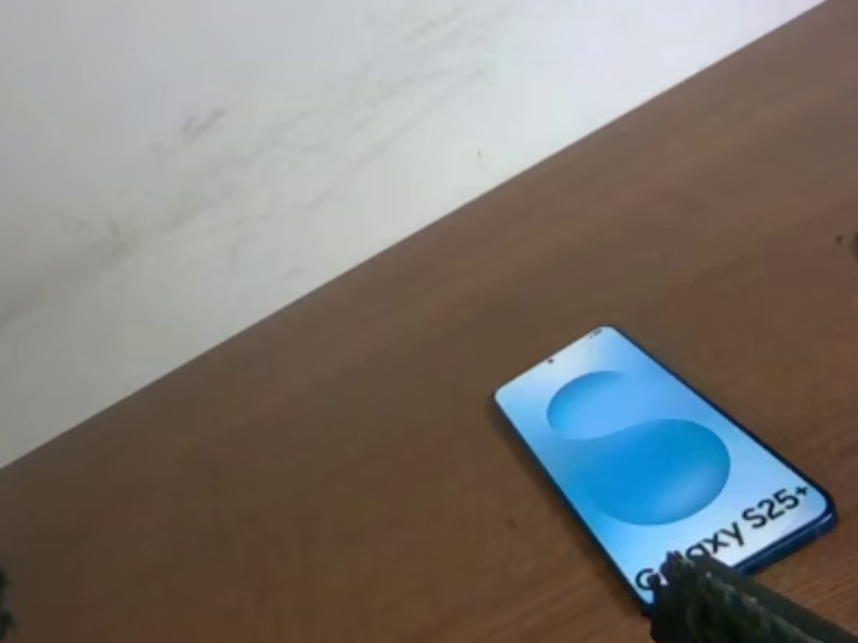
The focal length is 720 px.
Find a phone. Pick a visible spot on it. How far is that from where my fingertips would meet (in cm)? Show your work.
Where the fingertips would meet: at (337, 586), depth ≈ 9.5 cm
Phone: at (672, 479), depth ≈ 28.4 cm
Forward = object depth − fingertip depth = 28.4 − 9.5 = 18.9 cm
Right of the fingertips ≈ 13.2 cm
Down from the fingertips ≈ 2.4 cm
Straight-line distance = √(forward² + right² + down²) = √(18.9² + 13.2² + 2.4²) = 23.2 cm
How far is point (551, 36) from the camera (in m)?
0.571
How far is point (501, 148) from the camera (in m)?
0.606
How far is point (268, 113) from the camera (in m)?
0.575
